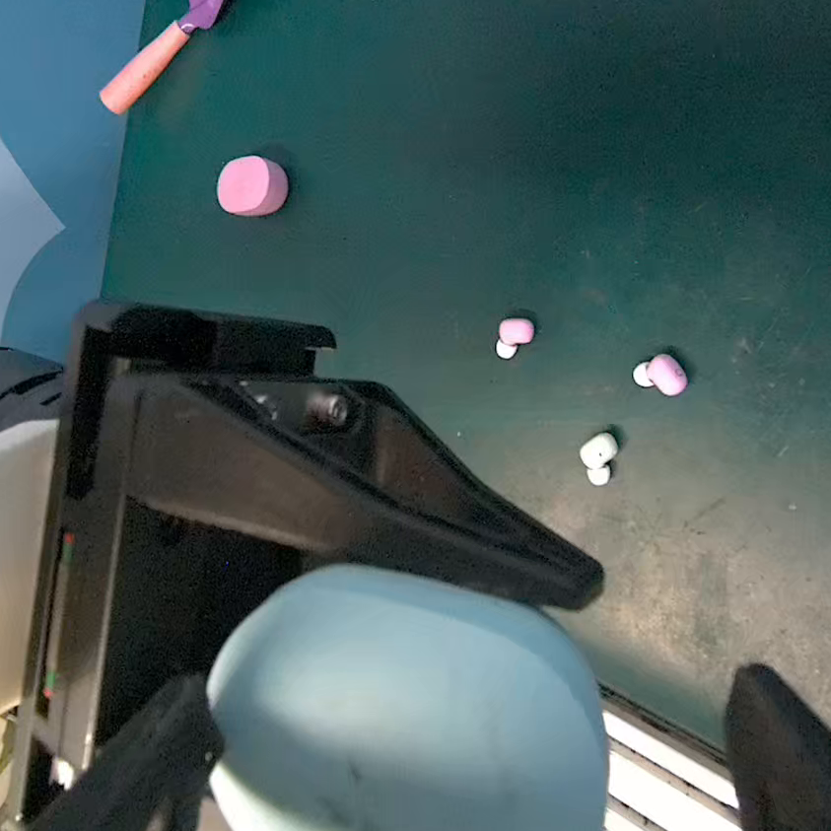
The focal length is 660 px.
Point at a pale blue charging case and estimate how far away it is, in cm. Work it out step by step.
Position in the image: (407, 748)
Edge pixels: (207, 696), (605, 808)
Span in pixels = √((605 - 207)² + (808 - 696)²) = 413 px
Real span ≈ 5.5 cm
Depth = focal length × real span / span in pixels = 660 × 5.5 / 413 = 8.8 cm
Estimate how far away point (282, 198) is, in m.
0.524
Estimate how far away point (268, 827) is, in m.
0.089
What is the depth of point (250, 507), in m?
0.111
